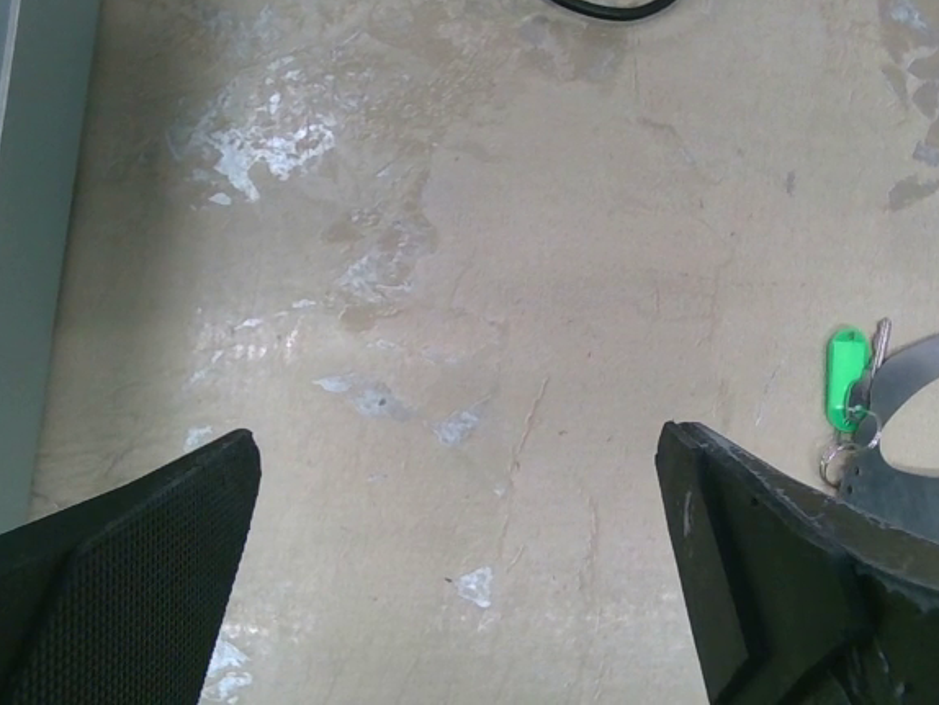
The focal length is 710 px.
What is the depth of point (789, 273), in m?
0.331
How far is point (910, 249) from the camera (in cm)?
34.1
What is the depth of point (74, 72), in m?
0.262
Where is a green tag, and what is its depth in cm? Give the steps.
Location: (849, 345)
Edges: (845, 431), (849, 328)
Apparent span = sqrt((849 - 845)^2 + (431 - 328)^2) = 103 px
Actual span: about 4.9 cm
Depth = focal length * actual span / apparent span = 710 * 4.9 / 103 = 33.8 cm
